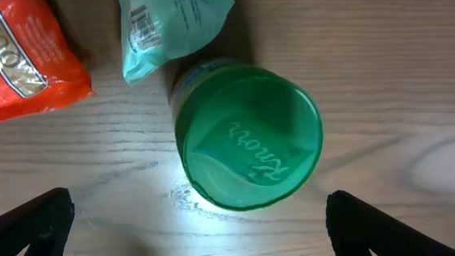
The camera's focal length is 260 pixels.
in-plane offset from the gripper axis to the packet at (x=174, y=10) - 0.4 in to the left; 2.3 in up
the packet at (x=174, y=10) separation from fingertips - 3.6 in
